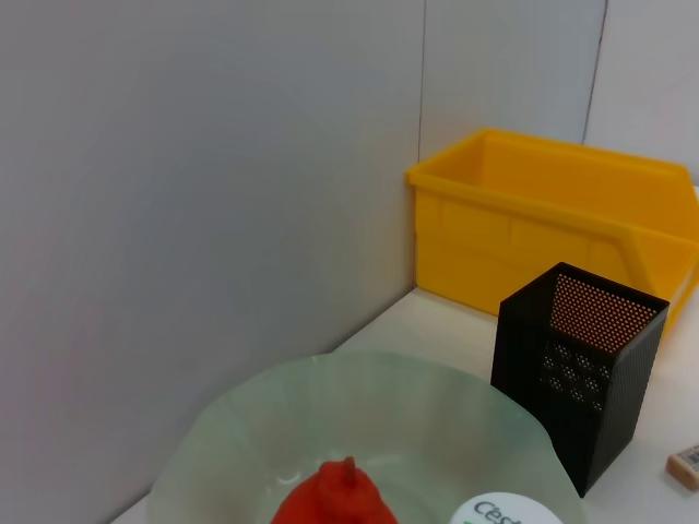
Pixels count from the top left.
- What's the range from the camera to the spot at (473, 31) (metres)? Digits only.
= 0.574
- Could you figure out which of the spot at (504, 178) and the spot at (316, 457) is farther away?
= spot at (504, 178)
- What is the distance between the camera and the spot at (275, 408) (metres)? Digits only.
= 0.421
